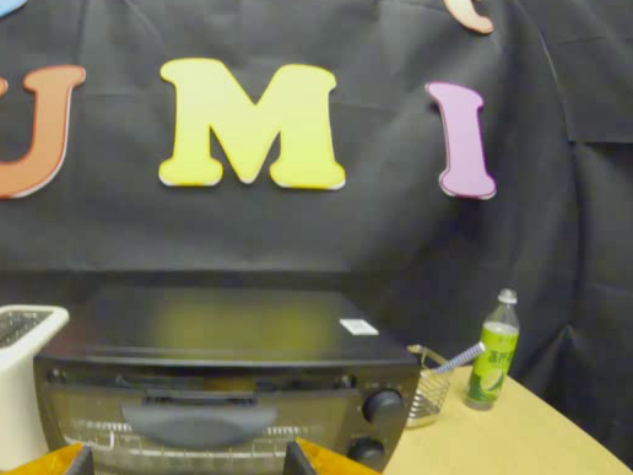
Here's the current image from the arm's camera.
Pixel (464, 473) lies at roughly fifteen inches from the camera.
Seen from the camera, pixel (225, 36) lies further off than pixel (30, 336) by about fifteen inches.
Pixel (292, 142) and pixel (287, 324) sit about eighteen inches from each other.
The depth at pixel (292, 142) is twenty-nine inches.
From the viewpoint of this photo, pixel (287, 324) is fifteen inches away.
Weighing pixel (372, 427) against pixel (353, 319) for camera distance, the nearer is pixel (372, 427).
